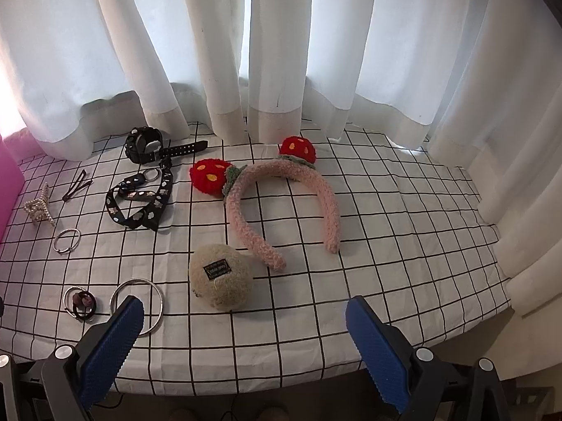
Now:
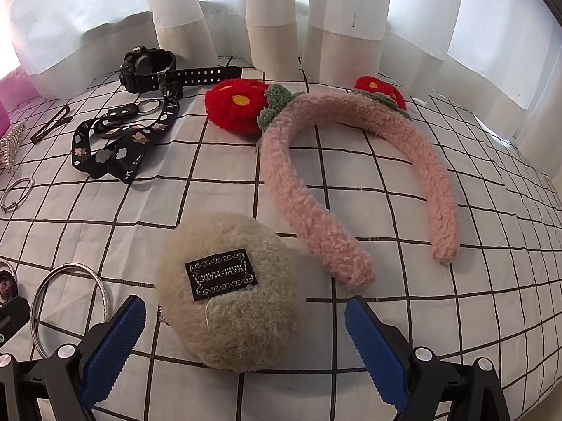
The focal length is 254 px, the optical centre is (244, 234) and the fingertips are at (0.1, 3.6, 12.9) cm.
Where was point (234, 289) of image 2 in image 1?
[223, 274]
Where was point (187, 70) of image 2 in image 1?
[172, 147]
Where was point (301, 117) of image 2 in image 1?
[246, 182]
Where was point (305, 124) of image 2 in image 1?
[249, 184]
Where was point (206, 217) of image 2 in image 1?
[206, 247]
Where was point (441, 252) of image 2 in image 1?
[328, 247]
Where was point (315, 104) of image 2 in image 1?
[253, 172]
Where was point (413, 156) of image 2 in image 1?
[316, 191]
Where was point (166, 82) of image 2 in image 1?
[159, 156]
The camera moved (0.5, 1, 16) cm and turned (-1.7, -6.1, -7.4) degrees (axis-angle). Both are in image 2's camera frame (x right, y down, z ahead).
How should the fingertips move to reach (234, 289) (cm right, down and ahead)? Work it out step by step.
In image 1: (223, 274)
Lens distortion: too large to triangulate
Estimated depth ≈ 9.1 cm
Right of the camera = (x − centre x) × depth ÷ focal length = (234 − 244) × 9.1 ÷ 254 = -0.4 cm
Down from the camera = (y − centre y) × depth ÷ focal length = (289 − 234) × 9.1 ÷ 254 = 2.0 cm
Offset = (right, down, depth) − fingertips = (-0.4, 2.0, 9.1) − (0.1, 3.6, 12.9) = (-0.5, -1.6, -3.8) cm
Between the fingers? no
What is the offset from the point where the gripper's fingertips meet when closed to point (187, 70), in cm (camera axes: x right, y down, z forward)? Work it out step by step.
In image 1: (172, 147)
Lens distortion: too large to triangulate
Estimated depth ≈ 21.6 cm
Right of the camera ≈ -5.9 cm
Down from the camera ≈ -16.9 cm
Offset = (right, down, depth) − fingertips = (-5.9, -16.9, 21.6) − (0.1, 3.6, 12.9) = (-6.0, -20.5, 8.7) cm
Between the fingers? no
